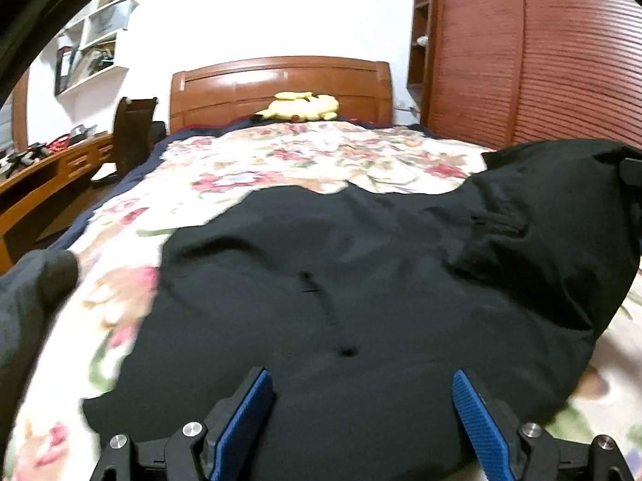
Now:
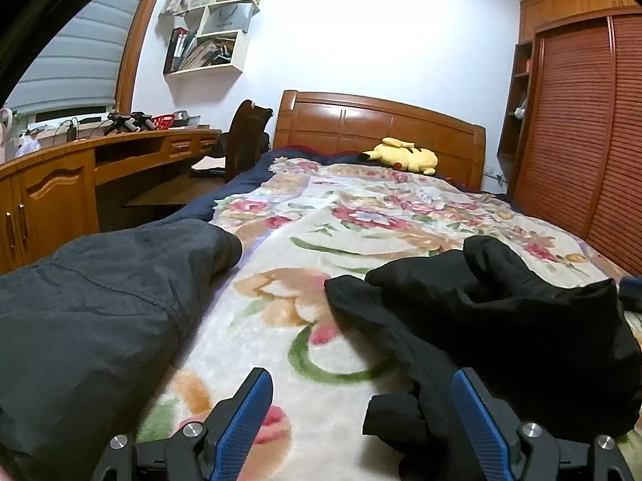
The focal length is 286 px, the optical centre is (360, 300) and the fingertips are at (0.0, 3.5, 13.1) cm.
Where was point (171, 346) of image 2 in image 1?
[8, 384]
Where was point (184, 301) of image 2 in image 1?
[13, 341]
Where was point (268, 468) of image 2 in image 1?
out of view
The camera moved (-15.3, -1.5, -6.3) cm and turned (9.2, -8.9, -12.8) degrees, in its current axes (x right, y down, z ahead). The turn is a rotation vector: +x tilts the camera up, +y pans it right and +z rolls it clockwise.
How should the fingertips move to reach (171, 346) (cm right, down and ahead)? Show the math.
Same point in image 1: (8, 384)
Lens distortion: too large to triangulate
Depth: about 18.5 cm
Right of the camera: about -14.8 cm
Down from the camera: about 3.6 cm
From the fingertips = (right, down, depth) - fingertips = (-14.8, 3.6, 18.5) - (0.0, 3.5, 13.1) = (-14.8, 0.1, 5.4) cm
Is that point where the fingertips would close? no
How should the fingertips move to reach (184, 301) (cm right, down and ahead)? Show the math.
Same point in image 1: (13, 341)
Lens distortion: too large to triangulate
Depth: about 20.9 cm
Right of the camera: about -15.0 cm
Down from the camera: about 0.1 cm
From the fingertips = (right, down, depth) - fingertips = (-15.0, 0.1, 20.9) - (0.0, 3.5, 13.1) = (-15.0, -3.4, 7.8) cm
Is that point where the fingertips would close? no
